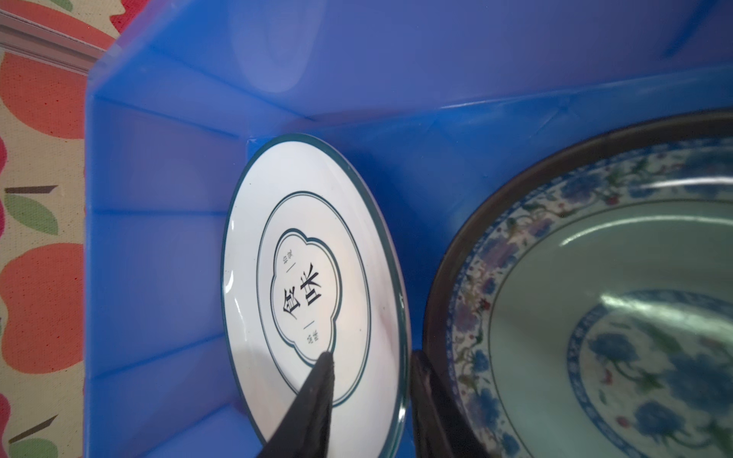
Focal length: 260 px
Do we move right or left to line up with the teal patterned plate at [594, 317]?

Right.

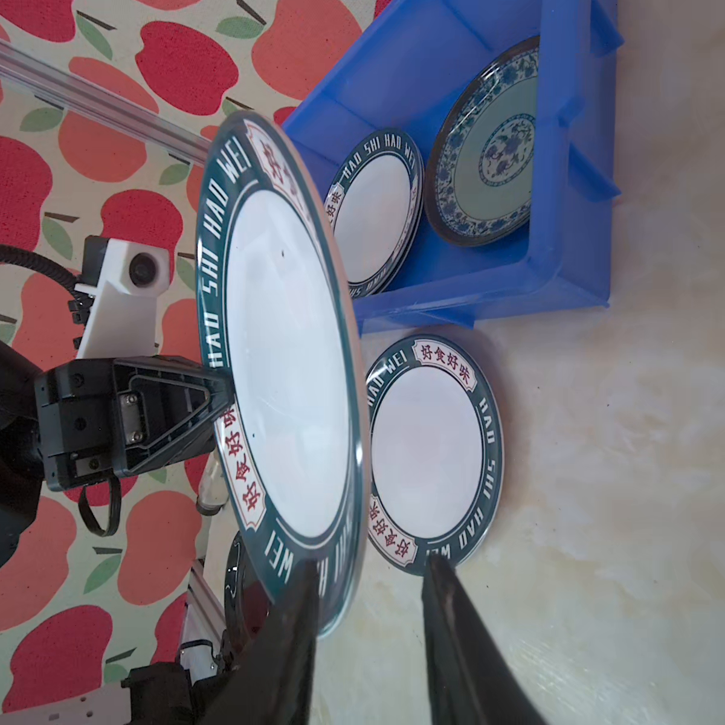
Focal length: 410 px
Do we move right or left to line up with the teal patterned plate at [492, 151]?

Right.

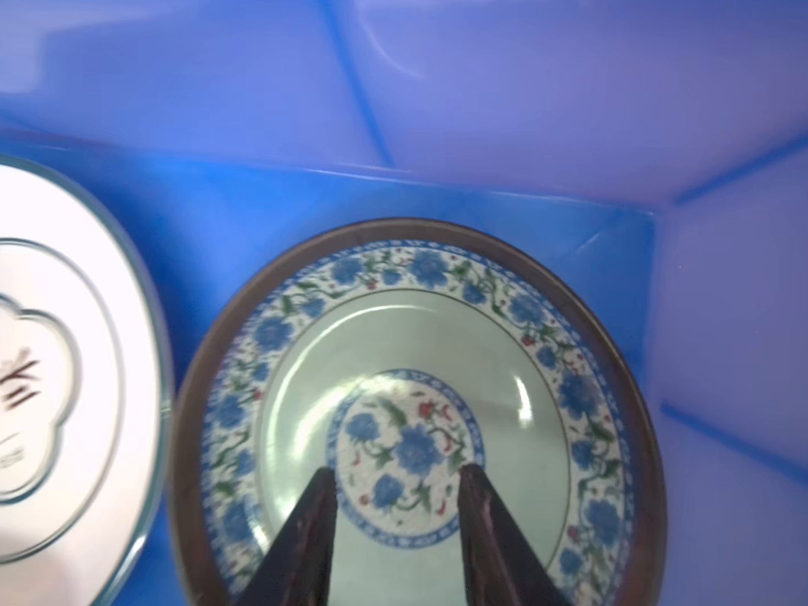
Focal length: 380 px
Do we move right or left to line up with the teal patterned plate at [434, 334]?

Right.

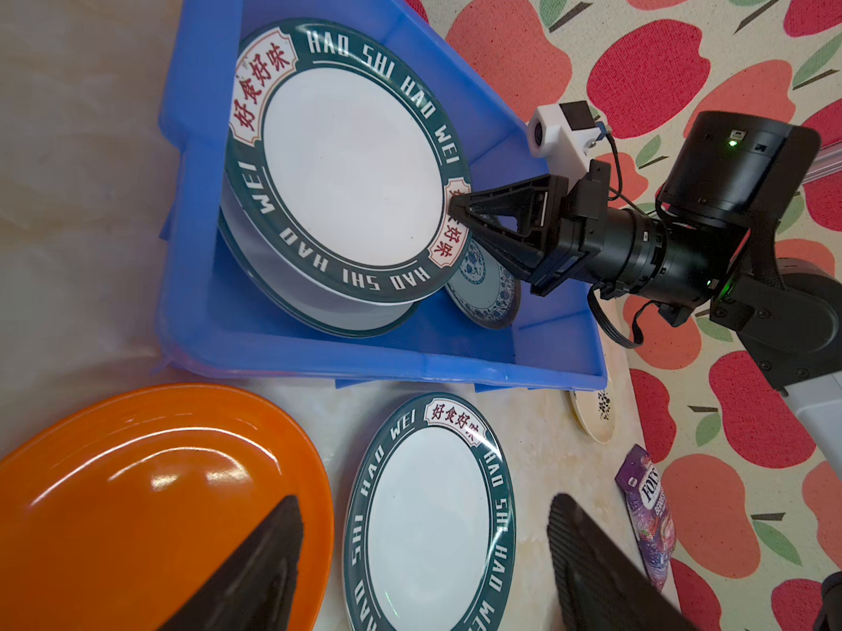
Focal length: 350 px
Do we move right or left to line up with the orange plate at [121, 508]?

Left.

